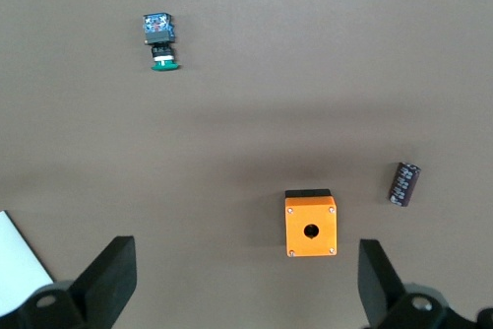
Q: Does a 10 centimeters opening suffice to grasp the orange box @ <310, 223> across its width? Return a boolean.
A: True
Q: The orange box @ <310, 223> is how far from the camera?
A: Approx. 545 millimeters.
